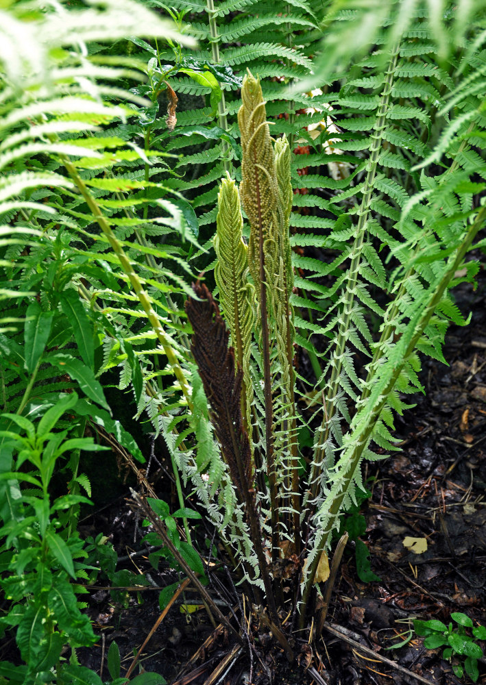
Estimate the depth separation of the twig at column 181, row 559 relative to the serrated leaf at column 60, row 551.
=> 200 mm
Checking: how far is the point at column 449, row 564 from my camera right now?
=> 1057 mm
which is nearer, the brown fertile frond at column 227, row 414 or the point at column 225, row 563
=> the brown fertile frond at column 227, row 414
